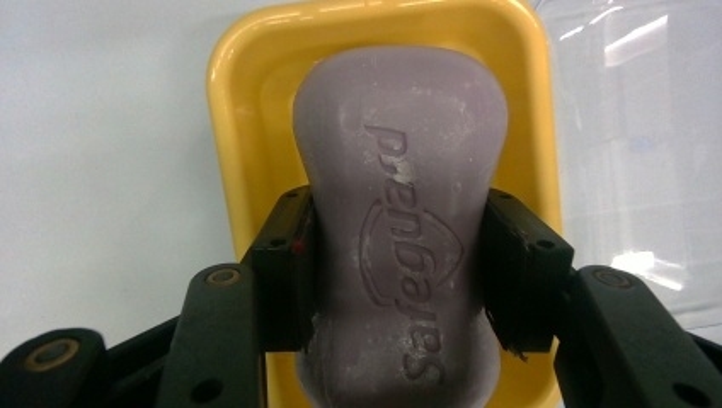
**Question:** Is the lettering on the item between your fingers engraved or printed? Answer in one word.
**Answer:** Engraved

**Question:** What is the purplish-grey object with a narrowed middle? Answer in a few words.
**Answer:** A bar of soap

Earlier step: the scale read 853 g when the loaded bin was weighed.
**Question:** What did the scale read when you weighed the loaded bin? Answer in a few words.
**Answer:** 853 g

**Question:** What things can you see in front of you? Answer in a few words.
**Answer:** Soap bar, yellow container, clear plastic item

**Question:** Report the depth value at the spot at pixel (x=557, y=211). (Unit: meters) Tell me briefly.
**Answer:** 0.102 m from the camera.

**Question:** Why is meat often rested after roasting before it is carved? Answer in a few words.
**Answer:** So it keeps its juices

